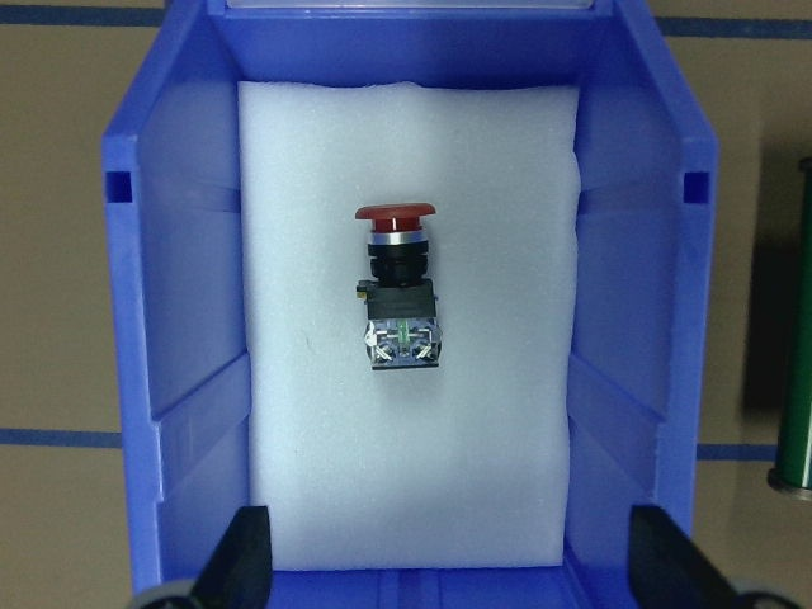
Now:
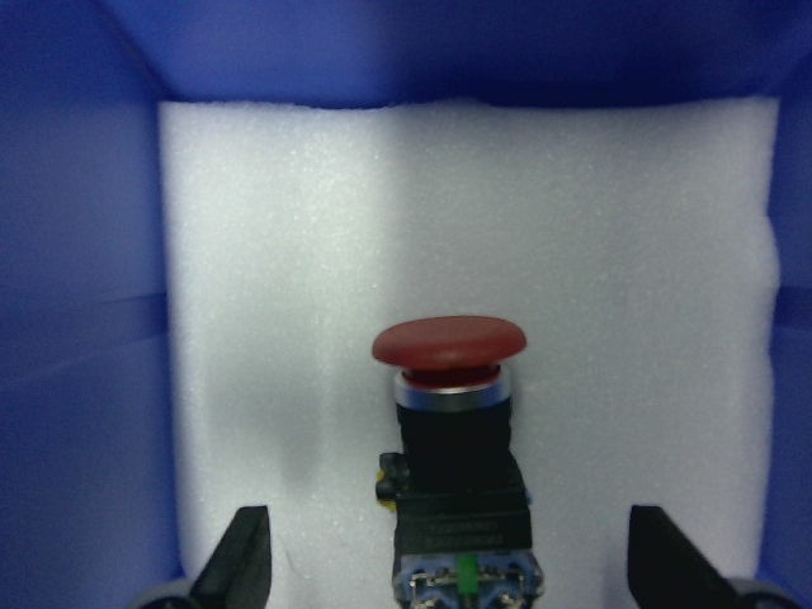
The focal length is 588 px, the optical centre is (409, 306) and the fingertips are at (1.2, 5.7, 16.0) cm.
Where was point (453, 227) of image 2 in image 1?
[401, 155]
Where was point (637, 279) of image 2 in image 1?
[503, 186]
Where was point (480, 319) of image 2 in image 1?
[414, 203]
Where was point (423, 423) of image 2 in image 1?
[381, 251]
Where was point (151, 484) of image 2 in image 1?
[230, 297]
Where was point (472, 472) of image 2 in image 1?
[406, 277]
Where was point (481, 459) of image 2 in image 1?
[410, 271]
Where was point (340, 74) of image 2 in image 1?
[339, 67]
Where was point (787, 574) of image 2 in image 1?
[586, 356]
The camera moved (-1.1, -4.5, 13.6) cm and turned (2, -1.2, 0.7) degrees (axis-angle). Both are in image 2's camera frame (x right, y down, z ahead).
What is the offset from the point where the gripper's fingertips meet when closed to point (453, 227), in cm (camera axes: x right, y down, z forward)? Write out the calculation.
In image 1: (401, 155)
Lens distortion: too large to triangulate
Depth by eye ≈ 16.6 cm
Right of the camera = (x - centre x) · depth / focal length = (453 - 409) · 16.6 / 588 = 1.2 cm
Down from the camera = (y - centre y) · depth / focal length = (227 - 306) · 16.6 / 588 = -2.2 cm
From the fingertips = (right, down, depth) - fingertips = (1.2, -2.2, 16.6) - (1.2, 5.7, 16.0) = (0.0, -7.9, 0.6) cm
Is that point where the fingertips would close? no
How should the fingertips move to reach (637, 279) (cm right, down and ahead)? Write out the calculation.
In image 1: (503, 186)
Lens distortion: small
Without the rotation = (503, 186) rotated by (-2, 1.2, -0.7) degrees = (514, 206)
Parallax in x = 514 - 637 = -123 px
Pixels from centre = 514 - 409 = 105 px
Depth = (focal length · move right - pixels from centre · move ahead) / parallax = (588 · (-1.1) - 105 · 13.6) / (-123) = (-646.8 - 1428) / (-123) = -2074.8 / (-123) = 16.9 cm
Right of the camera = (x - centre x) · depth / focal length = (637 - 409) · 16.9 / 588 = 6.6 cm
Down from the camera = (y - centre y) · depth / focal length = (279 - 306) · 16.9 / 588 = -0.8 cm
From the fingertips = (right, down, depth) - fingertips = (6.6, -0.8, 16.9) - (1.2, 5.7, 16.0) = (5.4, -6.5, 0.9) cm
Is that point where the fingertips would close? no
